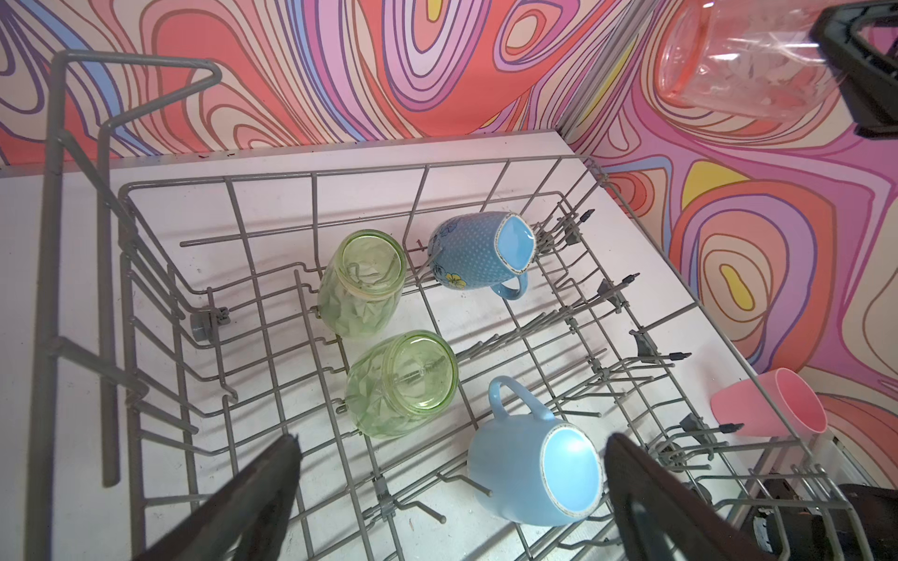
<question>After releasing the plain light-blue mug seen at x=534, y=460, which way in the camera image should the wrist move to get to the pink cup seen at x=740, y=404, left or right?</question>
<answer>right</answer>
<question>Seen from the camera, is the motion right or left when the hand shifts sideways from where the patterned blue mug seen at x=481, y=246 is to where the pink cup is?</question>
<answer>right</answer>
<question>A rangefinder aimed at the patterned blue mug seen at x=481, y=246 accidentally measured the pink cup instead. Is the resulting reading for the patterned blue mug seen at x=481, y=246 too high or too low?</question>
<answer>too high</answer>
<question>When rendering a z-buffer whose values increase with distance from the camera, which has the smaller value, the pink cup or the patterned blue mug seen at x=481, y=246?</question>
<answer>the patterned blue mug</answer>
